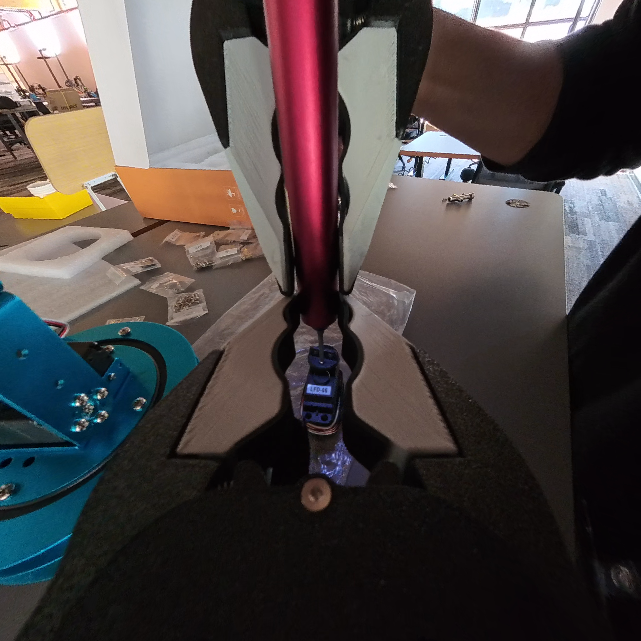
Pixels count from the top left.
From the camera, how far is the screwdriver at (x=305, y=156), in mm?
91mm.
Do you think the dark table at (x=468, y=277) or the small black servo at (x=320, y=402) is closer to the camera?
The small black servo.
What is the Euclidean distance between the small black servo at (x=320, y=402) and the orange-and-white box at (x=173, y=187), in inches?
17in.
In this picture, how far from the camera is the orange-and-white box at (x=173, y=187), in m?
0.42m.
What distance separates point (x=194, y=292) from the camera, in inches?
12in.
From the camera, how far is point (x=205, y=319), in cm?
28cm.
